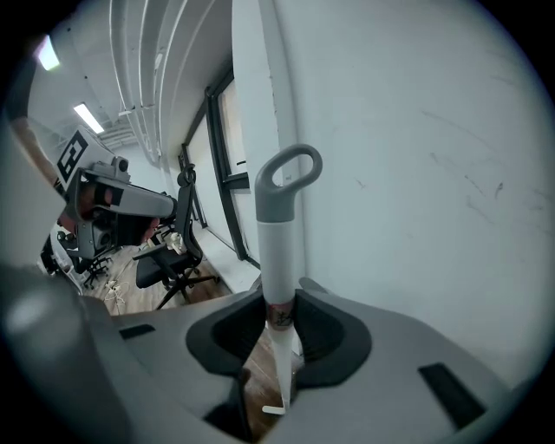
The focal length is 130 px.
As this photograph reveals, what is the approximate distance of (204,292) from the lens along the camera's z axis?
1062mm

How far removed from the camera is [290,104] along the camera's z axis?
175 mm

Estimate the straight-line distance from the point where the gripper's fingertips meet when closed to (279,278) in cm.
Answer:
3.2

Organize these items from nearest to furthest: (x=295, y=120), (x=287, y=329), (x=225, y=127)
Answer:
1. (x=287, y=329)
2. (x=295, y=120)
3. (x=225, y=127)

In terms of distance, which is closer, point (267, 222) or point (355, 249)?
point (267, 222)

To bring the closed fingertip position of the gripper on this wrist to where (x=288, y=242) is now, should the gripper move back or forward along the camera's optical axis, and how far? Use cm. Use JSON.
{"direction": "back", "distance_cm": 2.8}

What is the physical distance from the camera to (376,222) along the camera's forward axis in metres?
0.166

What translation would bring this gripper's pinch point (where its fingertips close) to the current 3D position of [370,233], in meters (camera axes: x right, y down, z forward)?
(0.145, -0.039, 0.071)

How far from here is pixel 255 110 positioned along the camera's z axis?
0.193 meters

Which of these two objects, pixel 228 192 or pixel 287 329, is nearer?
pixel 287 329

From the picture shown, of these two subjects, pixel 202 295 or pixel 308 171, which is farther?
pixel 202 295

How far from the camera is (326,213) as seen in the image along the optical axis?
8.81 inches

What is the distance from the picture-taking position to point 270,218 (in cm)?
7.4

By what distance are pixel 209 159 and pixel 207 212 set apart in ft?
3.549

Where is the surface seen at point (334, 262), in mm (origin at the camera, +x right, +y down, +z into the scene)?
(107, 75, 245)

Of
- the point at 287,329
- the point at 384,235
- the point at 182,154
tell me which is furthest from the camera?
the point at 182,154

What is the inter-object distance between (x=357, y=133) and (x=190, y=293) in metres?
1.544

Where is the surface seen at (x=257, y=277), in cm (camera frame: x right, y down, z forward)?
(-21.0, 47.4, 112.9)

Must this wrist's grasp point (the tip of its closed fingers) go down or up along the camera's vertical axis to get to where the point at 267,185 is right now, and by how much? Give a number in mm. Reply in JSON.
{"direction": "up", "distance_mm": 76}

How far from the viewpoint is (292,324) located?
96mm

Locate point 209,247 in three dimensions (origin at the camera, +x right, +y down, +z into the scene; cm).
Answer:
(-103.6, 33.5, 176.6)

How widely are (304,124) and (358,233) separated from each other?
201 mm

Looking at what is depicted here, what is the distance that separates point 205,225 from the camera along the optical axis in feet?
8.305

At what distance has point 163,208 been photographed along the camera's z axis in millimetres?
128

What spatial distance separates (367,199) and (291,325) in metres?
0.181

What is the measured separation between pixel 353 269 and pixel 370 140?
0.210 metres

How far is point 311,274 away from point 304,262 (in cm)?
3.5
